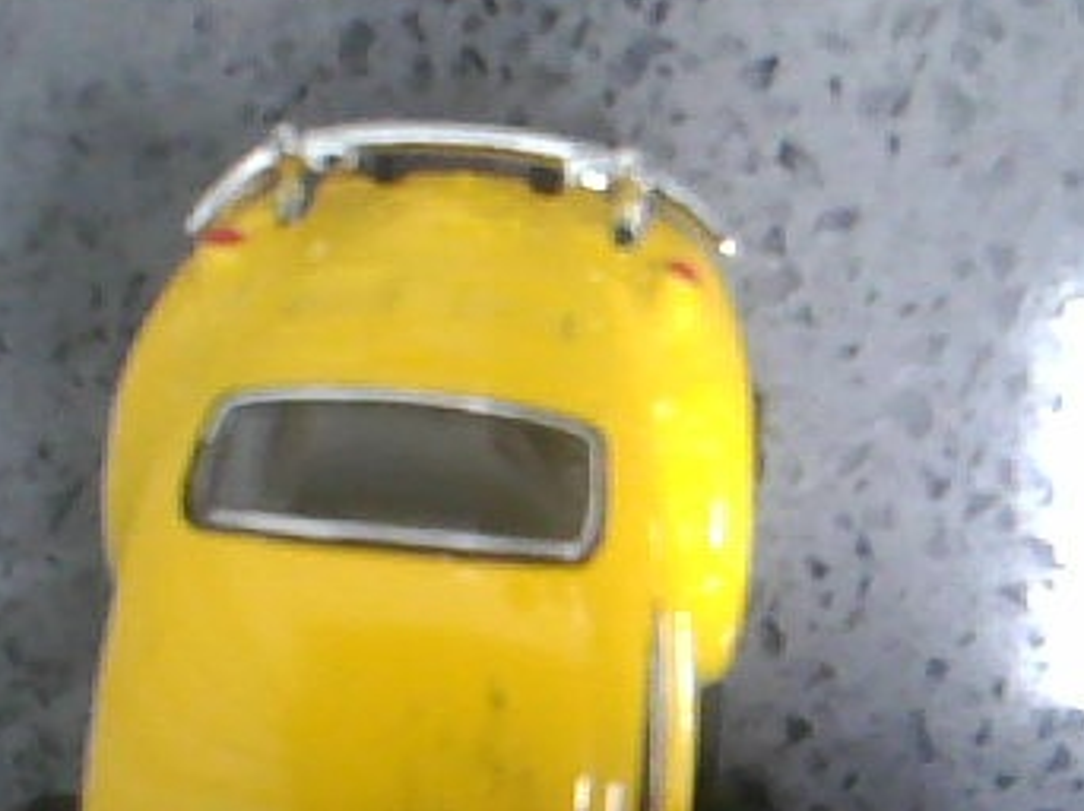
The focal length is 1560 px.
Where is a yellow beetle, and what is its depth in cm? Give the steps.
Location: (432, 460)
Opposite edges: (100, 668), (694, 714)
Size in pixels = √((694 - 100)² + (714 - 668)²) = 596 px
True size ≈ 3.3 cm
Distance from the camera = focal length · true size / size in pixels = 1560 · 3.3 / 596 = 8.6 cm
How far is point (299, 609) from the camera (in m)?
0.082
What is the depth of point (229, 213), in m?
0.102
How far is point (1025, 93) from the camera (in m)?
0.110
